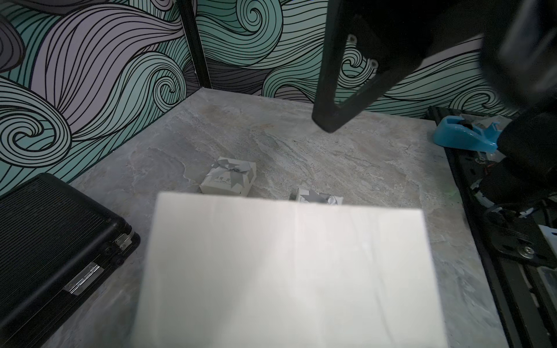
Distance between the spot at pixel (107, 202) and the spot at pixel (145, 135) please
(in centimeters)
20.1

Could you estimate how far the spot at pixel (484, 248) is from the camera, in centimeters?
27.6

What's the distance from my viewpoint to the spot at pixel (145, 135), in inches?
19.5

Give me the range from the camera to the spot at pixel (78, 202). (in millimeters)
274

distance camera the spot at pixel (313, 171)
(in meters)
0.391

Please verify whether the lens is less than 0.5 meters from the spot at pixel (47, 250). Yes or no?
yes

